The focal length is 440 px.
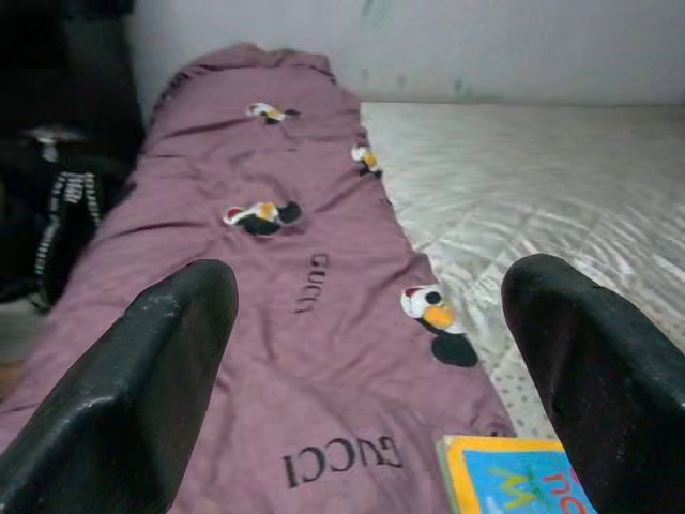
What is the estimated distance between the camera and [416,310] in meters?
0.520

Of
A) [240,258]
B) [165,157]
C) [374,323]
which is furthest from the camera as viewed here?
[165,157]

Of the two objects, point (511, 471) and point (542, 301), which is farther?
point (511, 471)

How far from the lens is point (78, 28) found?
0.873m

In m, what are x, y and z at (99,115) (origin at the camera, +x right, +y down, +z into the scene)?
(-0.561, -0.318, 0.986)

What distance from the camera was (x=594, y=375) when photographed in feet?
0.229

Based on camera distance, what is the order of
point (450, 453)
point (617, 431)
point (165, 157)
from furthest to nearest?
point (165, 157) > point (450, 453) > point (617, 431)

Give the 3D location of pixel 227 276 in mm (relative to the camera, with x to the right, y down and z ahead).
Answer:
(-27, 5, 99)

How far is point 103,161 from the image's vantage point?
968 mm

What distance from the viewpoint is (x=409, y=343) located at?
0.476 metres

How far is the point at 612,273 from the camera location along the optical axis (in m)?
0.647

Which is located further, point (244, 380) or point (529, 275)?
point (244, 380)

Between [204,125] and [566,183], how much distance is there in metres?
0.784

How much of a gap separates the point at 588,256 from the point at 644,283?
0.085 meters

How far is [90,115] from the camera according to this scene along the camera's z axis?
946 millimetres

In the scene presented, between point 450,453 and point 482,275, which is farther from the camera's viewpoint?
point 482,275

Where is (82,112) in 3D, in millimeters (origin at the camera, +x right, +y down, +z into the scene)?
(-568, -307, 937)

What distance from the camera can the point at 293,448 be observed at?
31.9 centimetres

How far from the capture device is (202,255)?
59.1 cm

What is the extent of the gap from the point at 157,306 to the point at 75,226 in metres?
1.064

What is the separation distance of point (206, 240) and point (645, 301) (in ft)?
2.021

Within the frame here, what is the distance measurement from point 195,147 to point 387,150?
425mm

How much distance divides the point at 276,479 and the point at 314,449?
32mm
